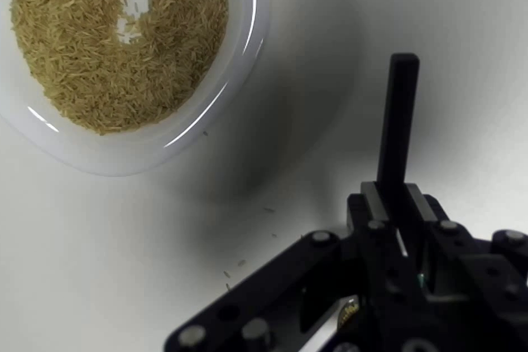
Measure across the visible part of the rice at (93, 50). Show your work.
Actual size ≈ 14.6 cm
Endpoints: (21, 50), (217, 50)
Size in the image = 217 − 21 = 196 px
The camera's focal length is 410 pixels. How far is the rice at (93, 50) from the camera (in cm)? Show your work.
Distance = focal length × actual size / size in the image = 410 × 14.6 / 196 = 30.5 cm
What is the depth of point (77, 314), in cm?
33.5
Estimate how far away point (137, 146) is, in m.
0.288
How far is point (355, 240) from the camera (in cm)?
12.8
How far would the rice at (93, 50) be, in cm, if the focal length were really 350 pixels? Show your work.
Distance = focal length × actual size / size in the image = 350 × 14.6 / 196 = 26.1 cm
